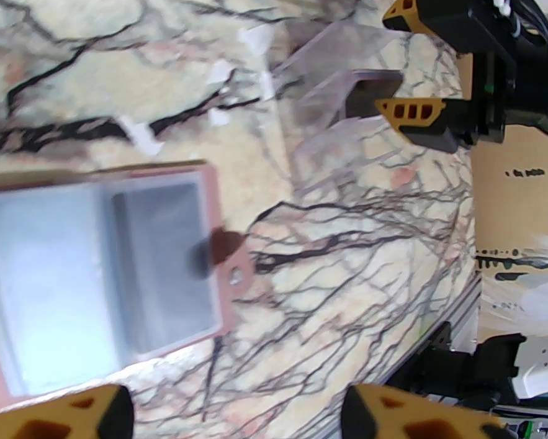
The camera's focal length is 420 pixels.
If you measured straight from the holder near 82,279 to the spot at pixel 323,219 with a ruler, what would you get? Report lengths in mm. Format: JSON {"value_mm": 204}
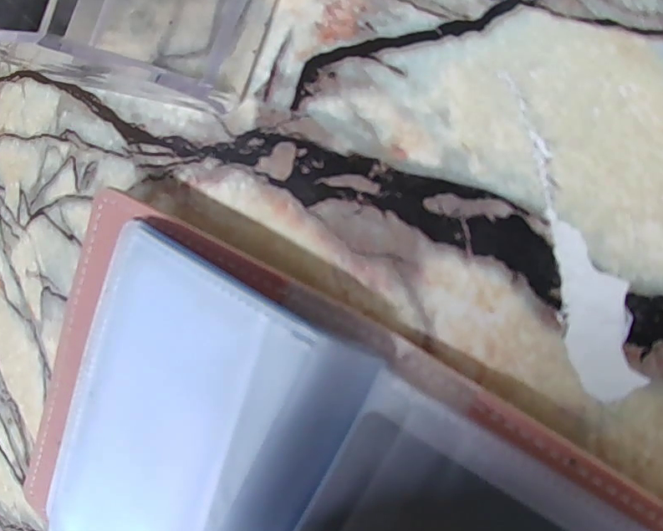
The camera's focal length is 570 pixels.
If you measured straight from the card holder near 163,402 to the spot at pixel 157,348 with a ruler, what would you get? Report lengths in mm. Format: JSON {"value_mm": 12}
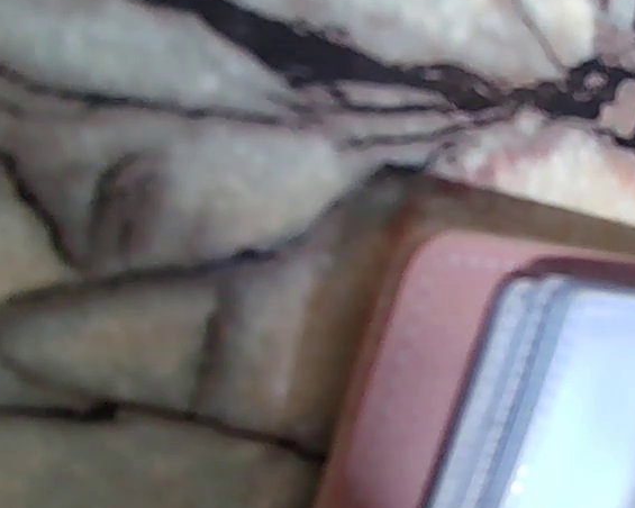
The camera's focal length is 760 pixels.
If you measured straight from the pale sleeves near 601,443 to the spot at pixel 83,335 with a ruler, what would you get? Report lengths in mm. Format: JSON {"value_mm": 73}
